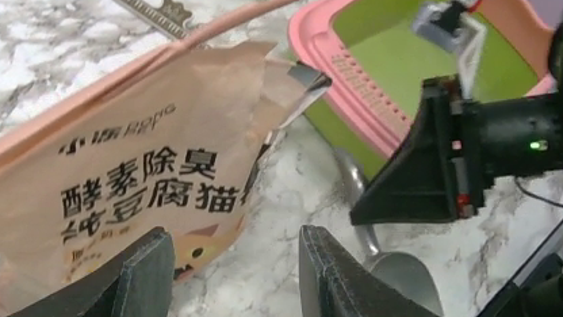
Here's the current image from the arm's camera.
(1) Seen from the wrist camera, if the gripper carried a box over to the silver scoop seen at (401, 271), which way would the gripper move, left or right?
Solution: Right
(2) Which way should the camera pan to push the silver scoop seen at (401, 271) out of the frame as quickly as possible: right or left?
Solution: Left
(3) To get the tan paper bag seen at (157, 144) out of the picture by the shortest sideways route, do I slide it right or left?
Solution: Left
